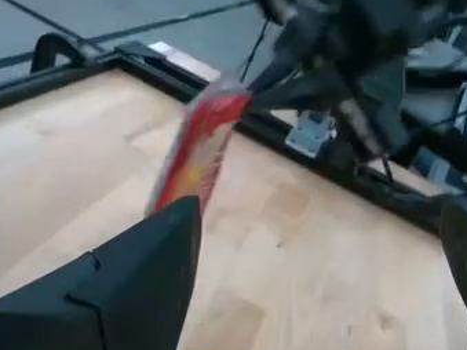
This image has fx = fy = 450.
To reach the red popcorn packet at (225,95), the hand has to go left.
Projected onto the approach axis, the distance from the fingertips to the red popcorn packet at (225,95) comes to 183 mm.
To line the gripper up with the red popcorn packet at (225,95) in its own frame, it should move 46 mm to the left and 21 mm down.
